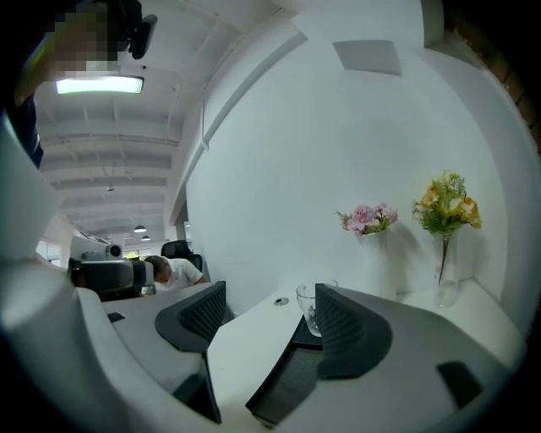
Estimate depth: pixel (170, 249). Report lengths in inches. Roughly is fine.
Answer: 44 in.
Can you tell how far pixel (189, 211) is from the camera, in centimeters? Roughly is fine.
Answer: 166 cm.
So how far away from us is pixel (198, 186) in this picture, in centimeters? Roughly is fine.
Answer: 136 cm.
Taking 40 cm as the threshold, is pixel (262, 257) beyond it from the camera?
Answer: Yes.
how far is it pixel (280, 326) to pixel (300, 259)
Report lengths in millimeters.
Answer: 272 mm.
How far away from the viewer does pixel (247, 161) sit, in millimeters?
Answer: 726 mm.
